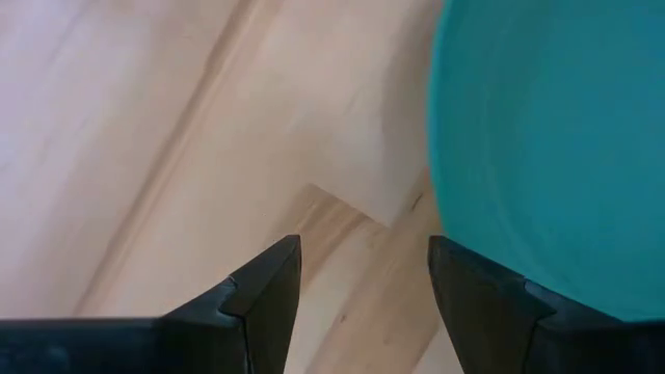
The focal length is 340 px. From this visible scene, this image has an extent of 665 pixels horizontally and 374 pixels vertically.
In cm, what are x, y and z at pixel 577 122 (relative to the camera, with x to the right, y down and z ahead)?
(10.6, -3.0, 14.6)

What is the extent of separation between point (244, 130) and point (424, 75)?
0.268ft

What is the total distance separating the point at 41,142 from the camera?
0.139m

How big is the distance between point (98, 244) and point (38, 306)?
3.7cm

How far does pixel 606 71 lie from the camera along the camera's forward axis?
0.475ft

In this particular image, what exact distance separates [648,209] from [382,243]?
4.75 inches

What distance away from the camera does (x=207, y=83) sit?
0.142m

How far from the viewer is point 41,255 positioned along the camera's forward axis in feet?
0.464

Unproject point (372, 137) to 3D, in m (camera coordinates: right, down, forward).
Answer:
(0.016, -0.023, 0.147)

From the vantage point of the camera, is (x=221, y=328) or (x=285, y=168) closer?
(x=221, y=328)

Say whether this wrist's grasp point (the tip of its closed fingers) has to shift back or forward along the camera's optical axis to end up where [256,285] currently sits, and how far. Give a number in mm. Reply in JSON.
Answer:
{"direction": "back", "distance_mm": 39}

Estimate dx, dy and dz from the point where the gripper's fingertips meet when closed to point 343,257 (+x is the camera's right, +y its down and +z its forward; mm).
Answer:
(-7, 10, 39)

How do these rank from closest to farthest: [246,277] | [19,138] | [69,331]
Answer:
[69,331] < [246,277] < [19,138]

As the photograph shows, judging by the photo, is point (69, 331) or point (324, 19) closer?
point (69, 331)

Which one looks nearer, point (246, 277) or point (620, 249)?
point (246, 277)

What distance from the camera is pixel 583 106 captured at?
0.477ft

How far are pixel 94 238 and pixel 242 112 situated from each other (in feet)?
0.273

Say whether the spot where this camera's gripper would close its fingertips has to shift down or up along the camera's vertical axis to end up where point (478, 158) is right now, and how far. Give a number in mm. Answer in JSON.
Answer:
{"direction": "up", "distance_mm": 32}

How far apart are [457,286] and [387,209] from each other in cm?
6.6

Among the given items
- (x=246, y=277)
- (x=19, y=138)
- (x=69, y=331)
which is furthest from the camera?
(x=19, y=138)

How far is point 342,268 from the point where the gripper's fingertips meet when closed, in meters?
0.043

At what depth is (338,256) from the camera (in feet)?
0.488

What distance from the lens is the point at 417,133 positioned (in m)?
0.148

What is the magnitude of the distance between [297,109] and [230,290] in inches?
3.71

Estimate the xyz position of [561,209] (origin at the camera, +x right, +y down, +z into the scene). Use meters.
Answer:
(0.100, 0.008, 0.148)

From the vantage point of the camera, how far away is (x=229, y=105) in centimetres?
14.3

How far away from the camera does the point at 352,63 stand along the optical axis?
145 mm
